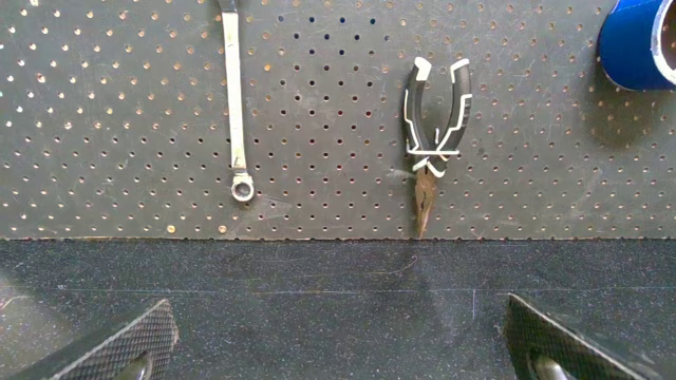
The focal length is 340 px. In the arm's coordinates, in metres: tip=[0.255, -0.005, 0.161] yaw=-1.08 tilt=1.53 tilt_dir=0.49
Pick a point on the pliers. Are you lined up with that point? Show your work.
Pliers: pixel (433, 143)
Going straight down, the gripper lands: below the picture
Error right in the picture: about 0.084 m
Error up in the picture: about 0.245 m
Picture right, in the arm's axes = (cos(yaw), sin(yaw)) = (cos(-1.08), sin(-1.08)) = (0.471, -0.882)
Picture up, in the arm's axes = (-sin(yaw), cos(yaw)) = (0.882, 0.471)
Move = error right * picture right + error up * picture up = 0.084 * (0.471, -0.882) + 0.245 * (0.882, 0.471) = (0.256, 0.041) m
Goal = tip + move = (0.255, -0.005) + (0.256, 0.041) = (0.511, 0.036) m
Length of the move = sqrt(0.256^2 + 0.041^2) = 0.259 m
Lined up (within 0.02 m)? 0.259 >= 0.02, so no
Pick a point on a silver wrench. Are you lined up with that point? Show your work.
Silver wrench: pixel (243, 183)
Going straight down, the gripper lands: below the picture
Error right in the picture: about -0.093 m
Error up in the picture: about 0.218 m
Picture right, in the arm's axes = (cos(yaw), sin(yaw)) = (cos(-1.08), sin(-1.08)) = (0.471, -0.882)
Picture up, in the arm's axes = (-sin(yaw), cos(yaw)) = (0.882, 0.471)
Move = error right * picture right + error up * picture up = -0.093 * (0.471, -0.882) + 0.218 * (0.882, 0.471) = (0.148, 0.185) m
Goal = tip + move = (0.255, -0.005) + (0.148, 0.185) = (0.403, 0.180) m
Length of the move = sqrt(0.148^2 + 0.185^2) = 0.237 m
Lined up (within 0.02 m)? 0.237 >= 0.02, so no
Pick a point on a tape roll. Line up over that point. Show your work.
Tape roll: pixel (637, 38)
Going straight down, the gripper lands: below the picture
Error right in the picture: about 0.222 m
Error up in the picture: about 0.237 m
Picture right, in the arm's axes = (cos(yaw), sin(yaw)) = (cos(-1.08), sin(-1.08)) = (0.471, -0.882)
Picture up, in the arm's axes = (-sin(yaw), cos(yaw)) = (0.882, 0.471)
Move = error right * picture right + error up * picture up = 0.222 * (0.471, -0.882) + 0.237 * (0.882, 0.471) = (0.314, -0.084) m
Goal = tip + move = (0.255, -0.005) + (0.314, -0.084) = (0.569, -0.089) m
Length of the move = sqrt(0.314^2 + (-0.084)^2) = 0.325 m
Already lined up (within 0.02 m)? 0.325 >= 0.02, so no
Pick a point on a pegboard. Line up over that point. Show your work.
Pegboard: pixel (116, 143)
Going straight down, the gripper lands: below the picture
Error right in the picture: about -0.210 m
Error up in the picture: about 0.218 m
Picture right, in the arm's axes = (cos(yaw), sin(yaw)) = (cos(-1.08), sin(-1.08)) = (0.471, -0.882)
Picture up, in the arm's axes = (-sin(yaw), cos(yaw)) = (0.882, 0.471)
Move = error right * picture right + error up * picture up = -0.210 * (0.471, -0.882) + 0.218 * (0.882, 0.471) = (0.093, 0.288) m
Goal = tip + move = (0.255, -0.005) + (0.093, 0.288) = (0.348, 0.283) m
Length of the move = sqrt(0.093^2 + 0.288^2) = 0.303 m
Already lined up (within 0.02 m)? 0.303 >= 0.02, so no
